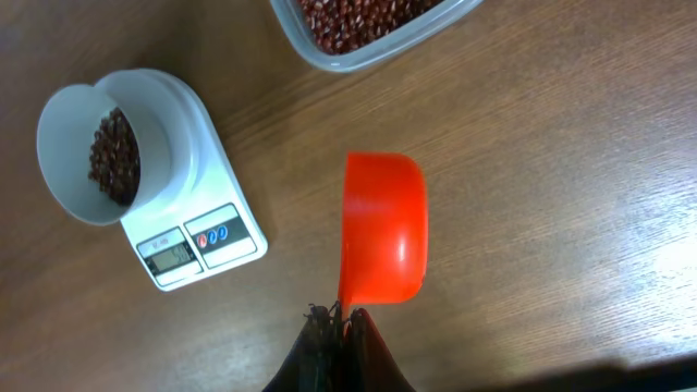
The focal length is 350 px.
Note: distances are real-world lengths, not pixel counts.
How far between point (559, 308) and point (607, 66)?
0.632 feet

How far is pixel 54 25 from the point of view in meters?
0.398

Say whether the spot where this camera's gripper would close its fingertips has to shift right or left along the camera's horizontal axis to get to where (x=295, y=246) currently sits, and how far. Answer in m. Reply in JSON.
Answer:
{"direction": "left", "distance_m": 0.050}

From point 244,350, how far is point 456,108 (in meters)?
0.339

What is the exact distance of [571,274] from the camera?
0.939 feet

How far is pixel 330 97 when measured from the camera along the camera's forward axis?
12.54 inches

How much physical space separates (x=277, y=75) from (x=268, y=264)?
0.188 meters

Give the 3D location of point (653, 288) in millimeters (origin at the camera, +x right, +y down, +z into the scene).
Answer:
(238, 72, 270)

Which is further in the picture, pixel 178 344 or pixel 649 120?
pixel 178 344

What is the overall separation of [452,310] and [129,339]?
405mm

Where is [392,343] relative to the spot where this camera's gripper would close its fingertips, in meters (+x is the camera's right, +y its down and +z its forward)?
(0.046, 0.109, 0.248)

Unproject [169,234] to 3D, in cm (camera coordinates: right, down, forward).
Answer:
(-18.6, 4.2, 37.2)

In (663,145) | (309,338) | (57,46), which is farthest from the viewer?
(57,46)

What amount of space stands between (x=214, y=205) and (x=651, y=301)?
38.3cm

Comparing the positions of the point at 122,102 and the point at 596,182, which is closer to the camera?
the point at 596,182

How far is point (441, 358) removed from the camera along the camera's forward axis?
0.331 metres

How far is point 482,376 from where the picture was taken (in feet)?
1.059

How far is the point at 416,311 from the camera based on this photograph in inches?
13.01

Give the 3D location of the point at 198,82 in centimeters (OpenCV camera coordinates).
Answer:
(-14.8, -11.5, 35.6)

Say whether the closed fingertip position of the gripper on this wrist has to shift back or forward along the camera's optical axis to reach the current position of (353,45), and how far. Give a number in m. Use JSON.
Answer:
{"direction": "forward", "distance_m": 0.160}

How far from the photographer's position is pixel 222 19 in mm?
337

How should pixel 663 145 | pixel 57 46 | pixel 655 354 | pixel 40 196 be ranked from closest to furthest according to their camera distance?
pixel 663 145
pixel 655 354
pixel 57 46
pixel 40 196

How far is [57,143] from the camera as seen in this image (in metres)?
0.325

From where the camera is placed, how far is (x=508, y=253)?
0.298m

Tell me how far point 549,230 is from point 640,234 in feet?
0.205

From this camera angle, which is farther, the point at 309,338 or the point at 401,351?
the point at 401,351

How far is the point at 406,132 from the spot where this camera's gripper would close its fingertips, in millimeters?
234
